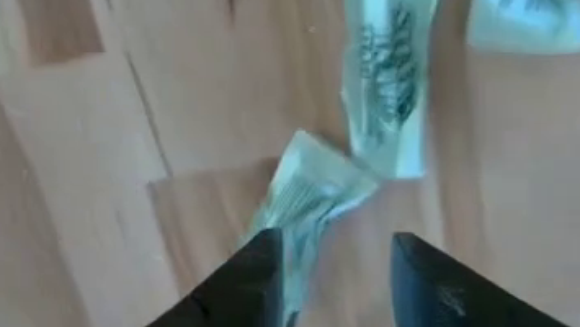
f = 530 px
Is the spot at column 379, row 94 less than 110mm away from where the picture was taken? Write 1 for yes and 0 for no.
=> 0
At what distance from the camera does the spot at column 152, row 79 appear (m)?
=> Around 0.149m
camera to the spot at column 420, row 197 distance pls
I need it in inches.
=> Around 6.4in
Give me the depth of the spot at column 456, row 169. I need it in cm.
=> Around 15.9cm
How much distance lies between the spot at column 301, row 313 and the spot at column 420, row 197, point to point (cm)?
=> Around 5.5cm
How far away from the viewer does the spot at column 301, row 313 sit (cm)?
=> Around 17.4cm
